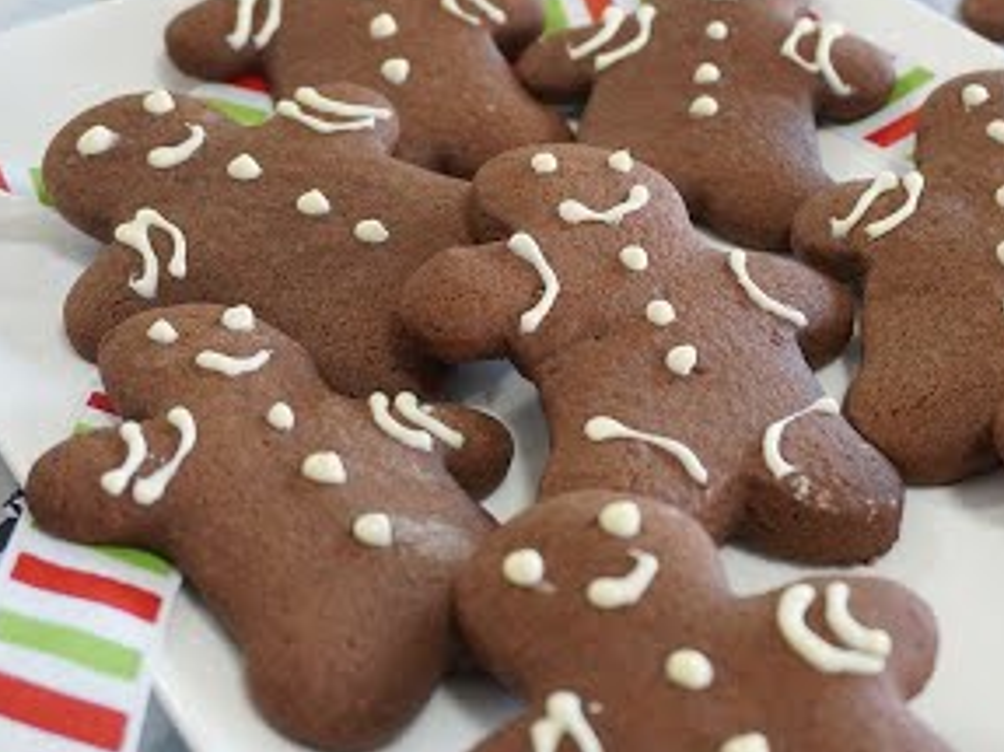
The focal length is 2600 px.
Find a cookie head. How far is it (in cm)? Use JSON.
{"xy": [585, 585], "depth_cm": 33.4}
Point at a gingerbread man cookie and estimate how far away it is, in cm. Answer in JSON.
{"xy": [704, 704], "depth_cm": 32.4}
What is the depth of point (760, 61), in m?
0.45
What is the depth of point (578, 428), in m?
0.37
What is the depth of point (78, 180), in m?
0.41
